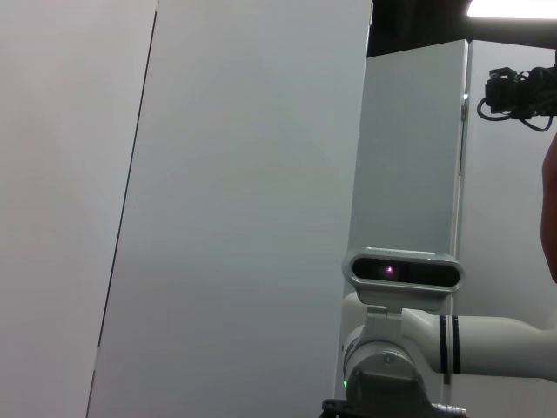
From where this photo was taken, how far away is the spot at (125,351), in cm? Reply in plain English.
From the lens, the spot at (125,351) is about 85.3 centimetres away.
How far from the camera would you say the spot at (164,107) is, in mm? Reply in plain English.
From where the picture was taken, the spot at (164,107) is about 938 millimetres away.
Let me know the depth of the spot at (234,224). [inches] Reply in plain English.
The distance from the camera to the spot at (234,224) is 34.7 inches.
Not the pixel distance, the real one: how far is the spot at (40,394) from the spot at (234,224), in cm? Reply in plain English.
Straight-line distance, the spot at (40,394) to the spot at (234,224): 37.2 centimetres.
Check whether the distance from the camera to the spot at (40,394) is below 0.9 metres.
Yes.
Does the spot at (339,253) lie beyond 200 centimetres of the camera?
No.
